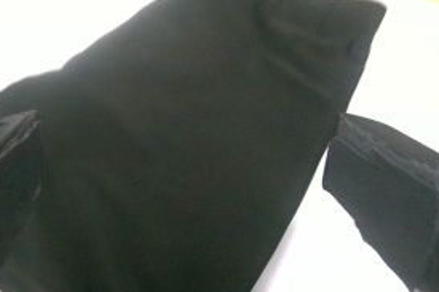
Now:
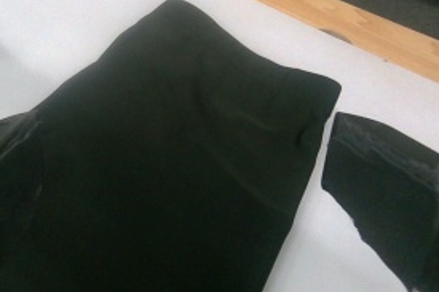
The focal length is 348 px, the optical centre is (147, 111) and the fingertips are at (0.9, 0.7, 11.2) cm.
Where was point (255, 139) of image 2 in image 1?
[310, 50]
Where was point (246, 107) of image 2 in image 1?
[301, 27]
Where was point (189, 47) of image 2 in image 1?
out of view
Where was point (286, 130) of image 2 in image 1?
[338, 43]
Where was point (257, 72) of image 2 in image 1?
[309, 1]
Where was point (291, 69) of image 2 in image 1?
out of view
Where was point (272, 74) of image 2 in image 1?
[322, 1]
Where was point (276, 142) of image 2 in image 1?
[331, 53]
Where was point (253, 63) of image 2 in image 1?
out of view
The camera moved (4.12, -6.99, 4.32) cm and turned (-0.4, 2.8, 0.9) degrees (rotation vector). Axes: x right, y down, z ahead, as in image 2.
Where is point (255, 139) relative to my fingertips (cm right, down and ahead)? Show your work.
In image 1: (310, 50)
Lens distortion: small
With the camera's turn undone = (310, 50) rotated by (0.4, -2.8, -0.9) degrees = (289, 46)
Parallax in y = 46 - 139 = -93 px
Pixels from centre = 46 - 111 = -65 px
Depth = (focal length * move down - pixels from centre * move ahead) / parallax = (348 * (-6.99) - (-65) * 4.32) / (-93) = (-2432.52 - (-280.8)) / (-93) = -2151.72 / (-93) = 23.1 cm
Right of the camera = (x - centre x) * depth / focal length = (255 - 147) * 23.1 / 348 = 7.2 cm
Down from the camera = (y - centre y) * depth / focal length = (139 - 111) * 23.1 / 348 = 1.9 cm
From the fingertips = (right, down, depth) - fingertips = (7.2, 1.9, 23.1) - (0.9, 0.7, 11.2) = (6.3, 1.2, 11.9) cm
Is that point where the fingertips would close? no
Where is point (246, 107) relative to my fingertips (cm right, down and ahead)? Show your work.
In image 1: (301, 27)
Lens distortion: small
With the camera's turn undone = (301, 27) rotated by (0.4, -2.8, -0.9) degrees = (280, 24)
Parallax in y = 24 - 107 = -83 px
Pixels from centre = 24 - 111 = -87 px
Depth = (focal length * move down - pixels from centre * move ahead) / parallax = (348 * (-6.99) - (-87) * 4.32) / (-83) = (-2432.52 - (-375.84)) / (-83) = -2056.68 / (-83) = 24.8 cm
Right of the camera = (x - centre x) * depth / focal length = (246 - 147) * 24.8 / 348 = 7.1 cm
Down from the camera = (y - centre y) * depth / focal length = (107 - 111) * 24.8 / 348 = -0.3 cm
From the fingertips = (right, down, depth) - fingertips = (7.1, -0.3, 24.8) - (0.9, 0.7, 11.2) = (6.2, -1.0, 13.6) cm
Is that point where the fingertips would close? no
